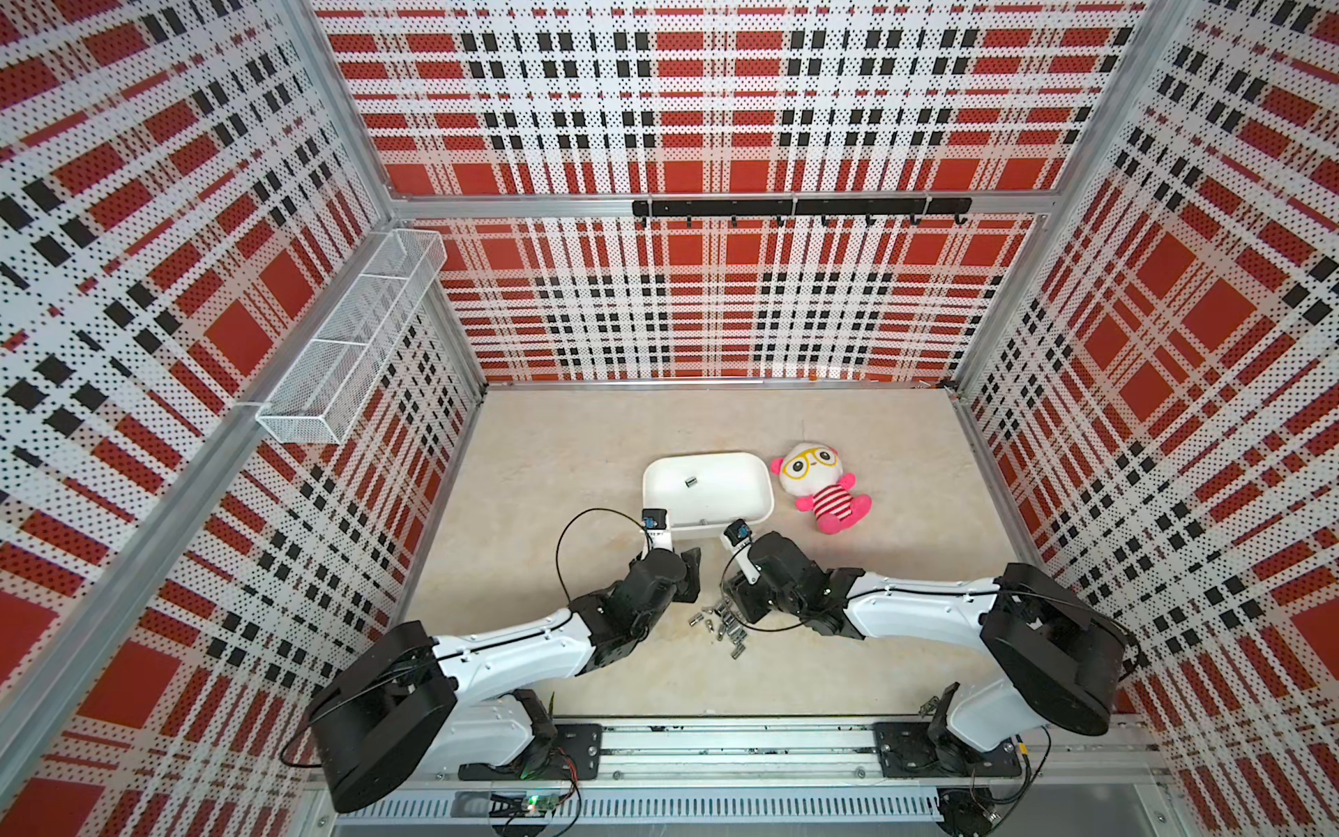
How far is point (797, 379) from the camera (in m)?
1.29
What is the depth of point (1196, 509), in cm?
69.1
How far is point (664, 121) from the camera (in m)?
0.82
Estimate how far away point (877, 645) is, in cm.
84.9
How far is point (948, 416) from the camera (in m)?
1.20
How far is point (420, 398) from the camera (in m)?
1.04
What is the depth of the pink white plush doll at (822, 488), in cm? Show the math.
Actual size ≈ 19.2 cm
Opposite edges: (792, 446), (853, 529)
Size in pixels = √((853 − 792)² + (529 − 446)²) = 103 px
Focal length ≈ 510 px
Distance = focal length × actual size / size in pixels = 510 × 19.2 / 103 = 95.1 cm
